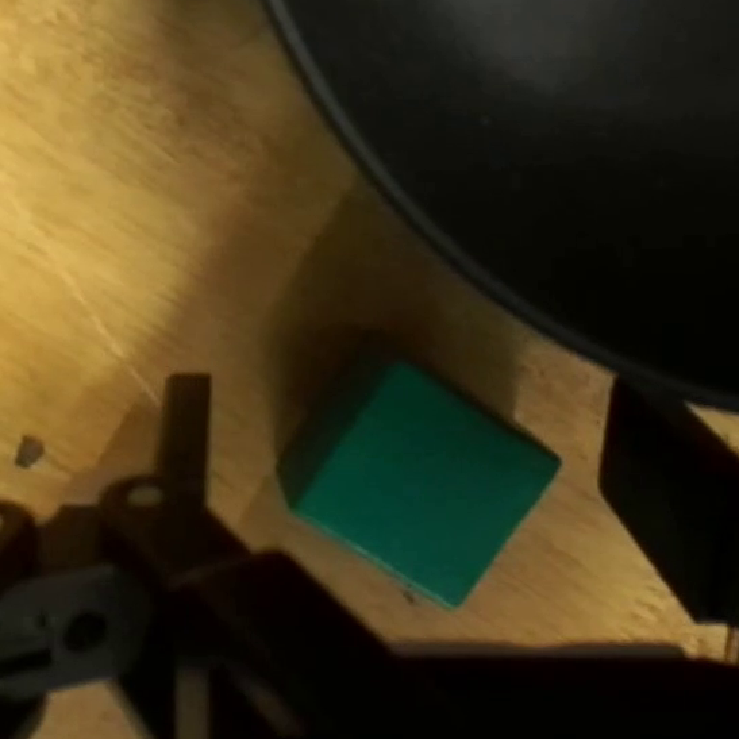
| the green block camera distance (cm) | 16.5 |
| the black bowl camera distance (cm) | 17.0 |
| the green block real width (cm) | 4.0 |
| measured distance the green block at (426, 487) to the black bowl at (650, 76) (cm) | 8.0 |
